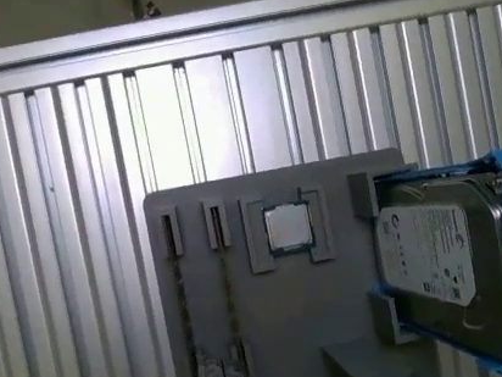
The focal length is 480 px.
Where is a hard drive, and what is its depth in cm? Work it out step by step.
Pixel: (463, 267)
Endpoints: (456, 168), (472, 351)
Span in the image = sqrt((472 - 456)^2 + (351 - 168)^2) = 184 px
True span: about 10.4 cm
Depth = focal length * true span / span in the image = 480 * 10.4 / 184 = 27.1 cm
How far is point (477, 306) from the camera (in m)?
0.260
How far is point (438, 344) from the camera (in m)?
0.387
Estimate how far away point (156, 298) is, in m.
0.380
